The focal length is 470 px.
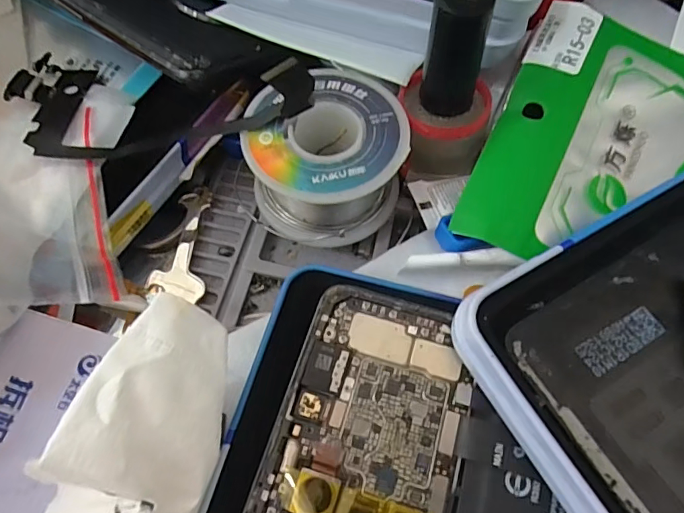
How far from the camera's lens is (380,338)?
139mm

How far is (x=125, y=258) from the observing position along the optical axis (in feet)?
0.561

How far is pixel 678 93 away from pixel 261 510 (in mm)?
193

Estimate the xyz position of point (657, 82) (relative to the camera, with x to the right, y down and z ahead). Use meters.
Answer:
(0.112, -0.062, 0.168)

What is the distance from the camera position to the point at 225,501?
0.123 m

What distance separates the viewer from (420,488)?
122mm

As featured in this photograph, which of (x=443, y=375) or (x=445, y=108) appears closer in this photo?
(x=443, y=375)

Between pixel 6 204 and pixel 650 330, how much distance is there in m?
0.195

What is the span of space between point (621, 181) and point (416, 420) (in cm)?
10.6

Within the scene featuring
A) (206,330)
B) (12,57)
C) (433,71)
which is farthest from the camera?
(12,57)

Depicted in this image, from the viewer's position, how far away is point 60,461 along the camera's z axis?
0.094 m

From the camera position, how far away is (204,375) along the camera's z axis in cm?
11.5

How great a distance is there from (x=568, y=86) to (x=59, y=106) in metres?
0.182

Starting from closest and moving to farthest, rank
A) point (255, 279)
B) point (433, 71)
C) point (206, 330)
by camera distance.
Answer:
point (206, 330), point (433, 71), point (255, 279)

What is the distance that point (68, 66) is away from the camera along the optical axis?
19.2 centimetres

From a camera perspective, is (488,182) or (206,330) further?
(488,182)

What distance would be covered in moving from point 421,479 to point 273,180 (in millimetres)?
95

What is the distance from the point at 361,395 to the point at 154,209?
102mm

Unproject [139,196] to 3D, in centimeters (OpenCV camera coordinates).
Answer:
(-7.1, -2.1, 16.5)

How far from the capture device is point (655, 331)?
127 millimetres

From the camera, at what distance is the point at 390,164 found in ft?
0.485

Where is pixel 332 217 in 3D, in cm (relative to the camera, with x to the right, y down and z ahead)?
(-0.3, -1.4, 17.1)

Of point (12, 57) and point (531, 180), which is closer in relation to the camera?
point (531, 180)
